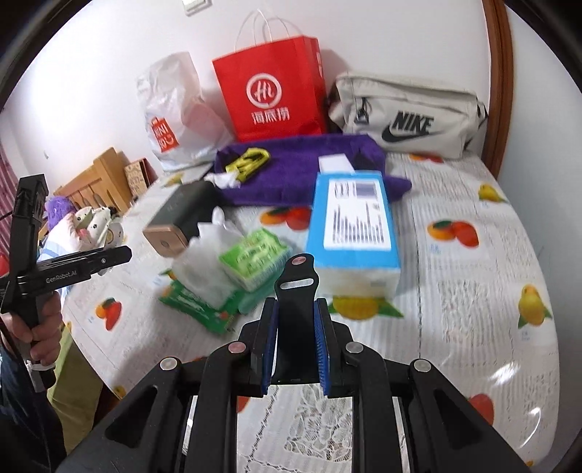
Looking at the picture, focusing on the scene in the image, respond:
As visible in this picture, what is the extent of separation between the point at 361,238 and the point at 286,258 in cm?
9.7

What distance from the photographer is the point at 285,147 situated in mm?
479

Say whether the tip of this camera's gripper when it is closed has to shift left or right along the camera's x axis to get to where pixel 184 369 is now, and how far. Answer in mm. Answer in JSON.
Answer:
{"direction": "left", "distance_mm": 42}

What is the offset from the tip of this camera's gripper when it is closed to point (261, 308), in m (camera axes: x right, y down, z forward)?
(-0.039, 0.030, 0.109)

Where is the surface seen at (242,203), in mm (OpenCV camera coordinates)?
(-89, -74, 365)

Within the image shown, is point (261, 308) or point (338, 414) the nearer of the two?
point (338, 414)

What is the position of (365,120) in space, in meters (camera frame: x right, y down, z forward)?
(0.147, -0.270, 0.404)

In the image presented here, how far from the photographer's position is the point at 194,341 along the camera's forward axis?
0.22 meters

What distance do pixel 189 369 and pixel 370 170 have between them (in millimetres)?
347

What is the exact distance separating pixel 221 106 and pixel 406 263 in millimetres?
649

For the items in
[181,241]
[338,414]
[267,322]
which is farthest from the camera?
[181,241]

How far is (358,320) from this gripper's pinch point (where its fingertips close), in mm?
108

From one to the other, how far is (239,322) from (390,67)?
0.64 m

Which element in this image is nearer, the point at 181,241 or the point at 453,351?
the point at 453,351

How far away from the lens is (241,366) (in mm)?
71

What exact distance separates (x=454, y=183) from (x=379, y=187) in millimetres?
217

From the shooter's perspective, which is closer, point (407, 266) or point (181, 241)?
point (407, 266)

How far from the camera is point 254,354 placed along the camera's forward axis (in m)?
0.07

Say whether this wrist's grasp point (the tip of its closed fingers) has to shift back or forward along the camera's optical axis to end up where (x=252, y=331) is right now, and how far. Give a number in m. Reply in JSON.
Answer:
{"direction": "back", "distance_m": 0.040}

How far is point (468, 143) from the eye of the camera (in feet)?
1.48

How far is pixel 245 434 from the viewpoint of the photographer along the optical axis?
0.478 feet

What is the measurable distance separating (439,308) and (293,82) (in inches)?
19.17

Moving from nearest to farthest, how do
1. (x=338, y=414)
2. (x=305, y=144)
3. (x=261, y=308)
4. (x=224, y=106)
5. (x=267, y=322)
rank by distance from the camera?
1. (x=267, y=322)
2. (x=338, y=414)
3. (x=261, y=308)
4. (x=305, y=144)
5. (x=224, y=106)

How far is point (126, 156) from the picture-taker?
0.78 metres

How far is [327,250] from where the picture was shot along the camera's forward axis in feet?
0.67

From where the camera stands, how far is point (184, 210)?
0.29 meters

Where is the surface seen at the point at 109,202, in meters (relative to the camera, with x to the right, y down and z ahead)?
(-1.069, -0.261, 0.932)
